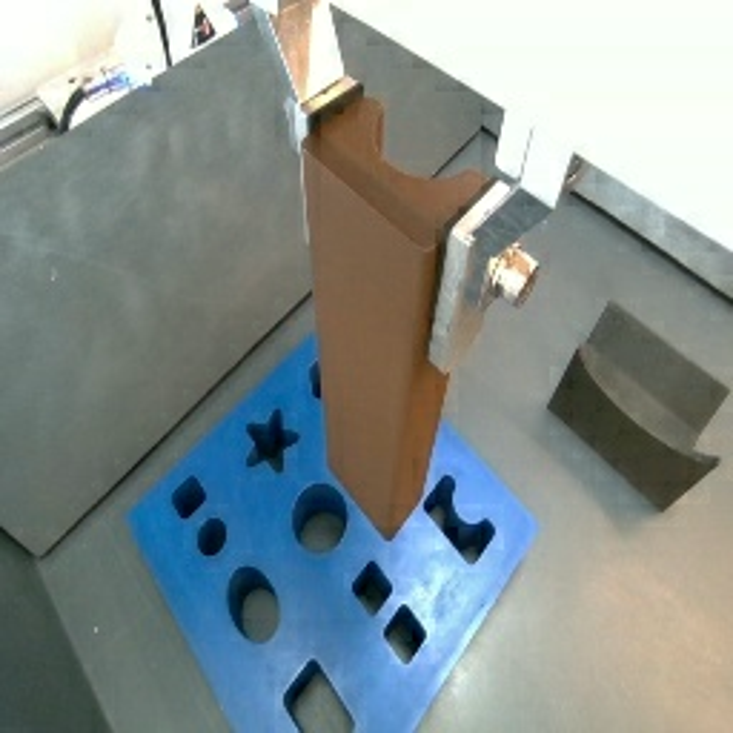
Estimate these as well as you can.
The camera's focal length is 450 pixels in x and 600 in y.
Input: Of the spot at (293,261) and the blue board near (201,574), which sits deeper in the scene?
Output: The spot at (293,261).
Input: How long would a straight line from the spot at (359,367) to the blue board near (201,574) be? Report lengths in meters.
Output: 0.234 m.
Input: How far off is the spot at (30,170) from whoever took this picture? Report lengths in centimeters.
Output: 35.4 cm.
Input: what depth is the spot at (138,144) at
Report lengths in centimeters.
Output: 40.1 cm.
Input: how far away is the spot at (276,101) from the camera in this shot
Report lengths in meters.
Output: 0.471 m.
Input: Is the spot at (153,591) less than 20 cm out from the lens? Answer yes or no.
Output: No.
